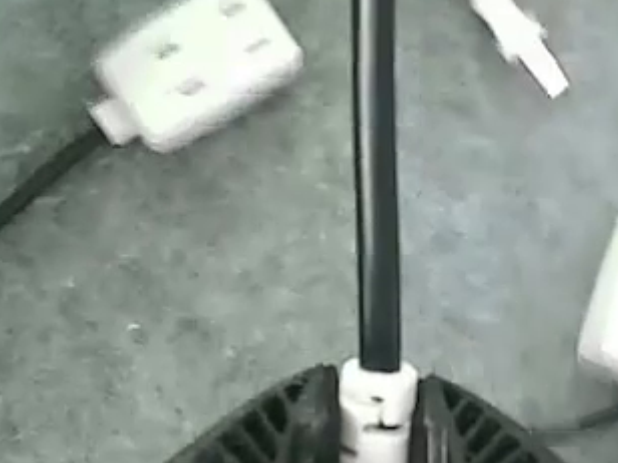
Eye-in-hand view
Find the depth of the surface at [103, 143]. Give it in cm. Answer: Roughly 27.1 centimetres from the viewpoint.
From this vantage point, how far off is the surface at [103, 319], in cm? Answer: 26.9 centimetres, roughly.
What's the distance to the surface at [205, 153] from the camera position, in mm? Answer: 276 millimetres.
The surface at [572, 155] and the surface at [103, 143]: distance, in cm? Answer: I'd say 14.4 centimetres.
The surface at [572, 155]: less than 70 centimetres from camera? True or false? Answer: true
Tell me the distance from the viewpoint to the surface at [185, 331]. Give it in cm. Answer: Somewhere near 27.0 centimetres.
